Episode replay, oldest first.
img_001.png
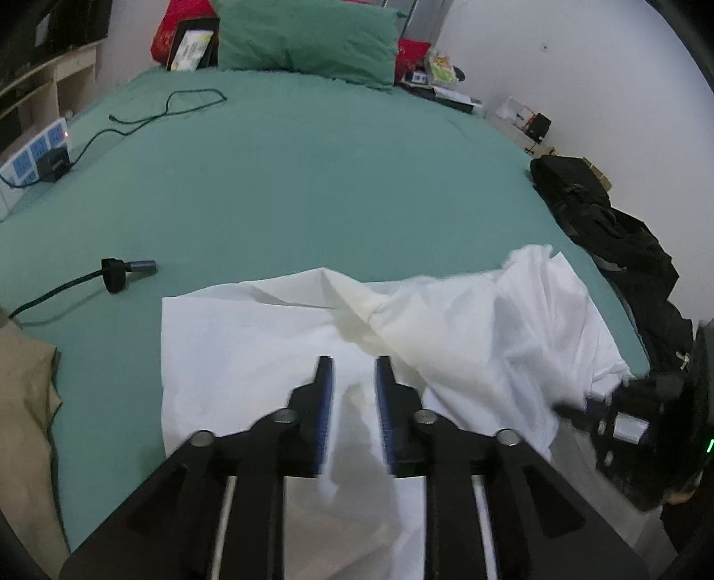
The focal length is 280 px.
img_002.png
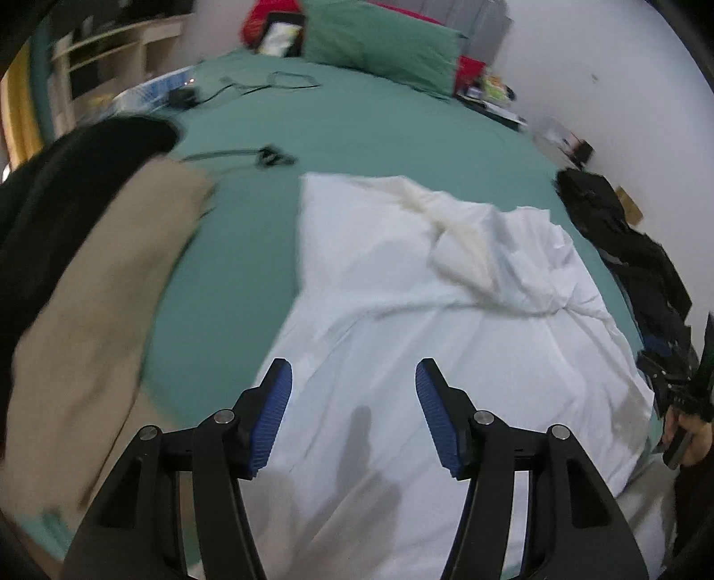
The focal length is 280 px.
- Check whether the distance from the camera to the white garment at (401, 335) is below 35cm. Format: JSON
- {"result": true}
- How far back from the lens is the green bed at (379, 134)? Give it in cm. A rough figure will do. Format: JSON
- {"result_cm": 43}
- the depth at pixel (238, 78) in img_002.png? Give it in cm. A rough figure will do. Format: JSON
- {"result_cm": 51}
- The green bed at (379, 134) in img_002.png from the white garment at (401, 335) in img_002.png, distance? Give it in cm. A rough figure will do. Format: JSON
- {"result_cm": 38}
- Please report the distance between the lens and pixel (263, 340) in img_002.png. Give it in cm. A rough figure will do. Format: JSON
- {"result_cm": 18}
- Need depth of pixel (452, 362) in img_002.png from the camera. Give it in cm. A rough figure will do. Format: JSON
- {"result_cm": 20}
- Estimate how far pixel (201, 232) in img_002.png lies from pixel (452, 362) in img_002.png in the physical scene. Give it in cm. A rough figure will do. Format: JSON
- {"result_cm": 24}
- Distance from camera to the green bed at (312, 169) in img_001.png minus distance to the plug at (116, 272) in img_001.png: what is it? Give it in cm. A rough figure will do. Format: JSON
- {"result_cm": 16}
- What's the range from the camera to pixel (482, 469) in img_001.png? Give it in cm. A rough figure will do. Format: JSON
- {"result_cm": 6}
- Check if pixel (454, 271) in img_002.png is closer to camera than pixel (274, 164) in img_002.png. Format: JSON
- {"result": true}
